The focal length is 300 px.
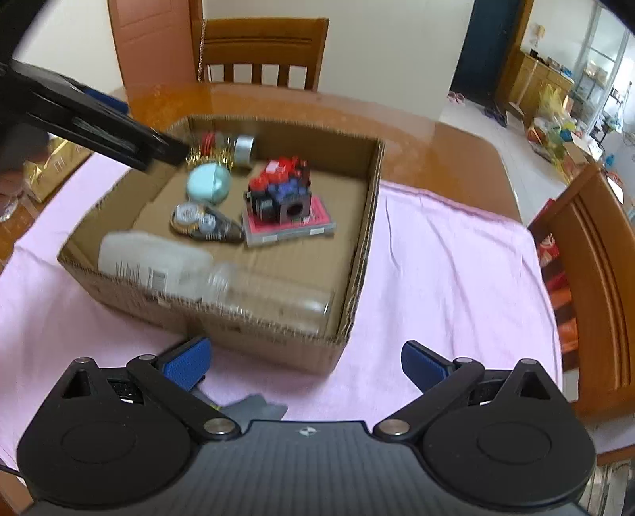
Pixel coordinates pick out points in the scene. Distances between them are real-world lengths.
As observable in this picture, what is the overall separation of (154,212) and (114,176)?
0.144m

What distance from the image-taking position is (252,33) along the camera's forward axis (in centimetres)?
60.2

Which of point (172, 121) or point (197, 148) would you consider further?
point (172, 121)

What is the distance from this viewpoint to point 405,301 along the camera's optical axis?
0.270 m

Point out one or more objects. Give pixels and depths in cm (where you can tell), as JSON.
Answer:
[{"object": "box", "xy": [365, 222], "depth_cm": 23.1}, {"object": "clear jar", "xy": [270, 294]}, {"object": "white bottle", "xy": [153, 256], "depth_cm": 19.4}, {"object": "pink cloth", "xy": [445, 270], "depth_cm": 29.1}]

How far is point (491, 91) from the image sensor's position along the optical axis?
267.0cm

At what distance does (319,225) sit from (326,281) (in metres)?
0.055

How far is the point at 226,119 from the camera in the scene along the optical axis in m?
0.315

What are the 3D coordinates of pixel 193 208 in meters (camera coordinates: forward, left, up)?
(0.278, 0.116, 0.064)

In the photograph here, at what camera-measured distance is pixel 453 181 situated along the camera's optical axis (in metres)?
0.385

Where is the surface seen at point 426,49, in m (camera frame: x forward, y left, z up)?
(1.341, -0.728, 1.382)

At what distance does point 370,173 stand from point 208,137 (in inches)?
7.60

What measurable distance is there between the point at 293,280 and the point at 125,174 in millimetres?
204

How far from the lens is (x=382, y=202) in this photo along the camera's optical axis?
1.121 ft

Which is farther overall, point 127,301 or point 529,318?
point 529,318

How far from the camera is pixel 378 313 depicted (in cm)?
26.2

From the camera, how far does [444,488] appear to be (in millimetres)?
40
